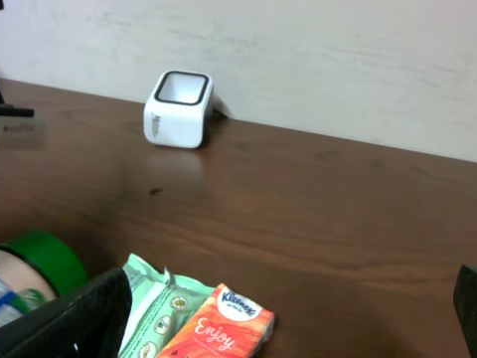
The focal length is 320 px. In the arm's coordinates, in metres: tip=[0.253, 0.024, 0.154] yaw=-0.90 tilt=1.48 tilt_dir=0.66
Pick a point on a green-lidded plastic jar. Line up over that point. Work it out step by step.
Green-lidded plastic jar: pixel (28, 271)
Where the gripper would land: below the image
Gap right in the image ~ -0.157 m
Gap up in the image ~ 0.080 m
Image right, in the arm's axes = (cos(yaw), sin(yaw)) = (cos(-0.90), sin(-0.90)) = (0.622, -0.783)
Image up, in the arm's axes = (-sin(yaw), cos(yaw)) = (0.783, 0.622)
Move = gap right * image right + gap up * image up = -0.157 * (0.622, -0.783) + 0.080 * (0.783, 0.622) = (-0.035, 0.173) m
Goal = tip + move = (0.253, 0.024) + (-0.035, 0.173) = (0.218, 0.197) m
Length of the move = sqrt((-0.035)**2 + 0.173**2) = 0.177 m
Already lined up (within 0.02 m)? 0.177 >= 0.02, so no
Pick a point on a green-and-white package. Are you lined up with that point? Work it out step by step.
Green-and-white package: pixel (169, 294)
Where the gripper would land: below the image
Gap right in the image ~ -0.076 m
Gap up in the image ~ 0.099 m
Image right, in the arm's axes = (cos(yaw), sin(yaw)) = (cos(-0.90), sin(-0.90)) = (0.622, -0.783)
Image up, in the arm's axes = (-sin(yaw), cos(yaw)) = (0.783, 0.622)
Move = gap right * image right + gap up * image up = -0.076 * (0.622, -0.783) + 0.099 * (0.783, 0.622) = (0.030, 0.121) m
Goal = tip + move = (0.253, 0.024) + (0.030, 0.121) = (0.283, 0.145) m
Length of the move = sqrt(0.030**2 + 0.121**2) = 0.125 m
Lined up (within 0.02 m)? 0.125 >= 0.02, so no
